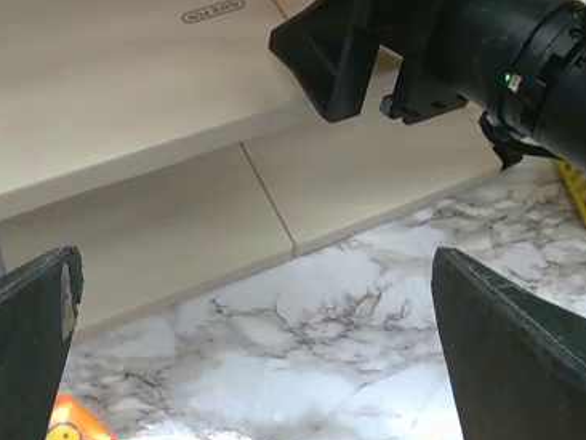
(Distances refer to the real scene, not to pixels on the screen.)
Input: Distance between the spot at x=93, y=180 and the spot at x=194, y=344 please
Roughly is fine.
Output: 230 millimeters
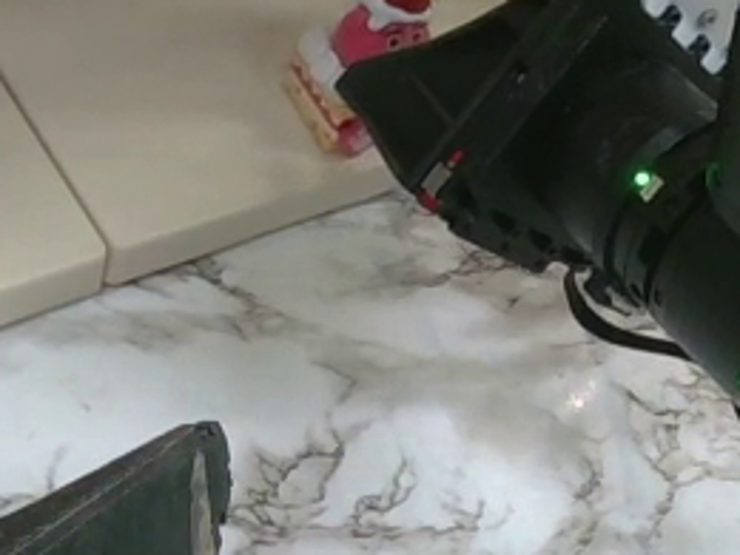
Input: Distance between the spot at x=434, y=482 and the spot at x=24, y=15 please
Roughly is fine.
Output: 221 millimeters
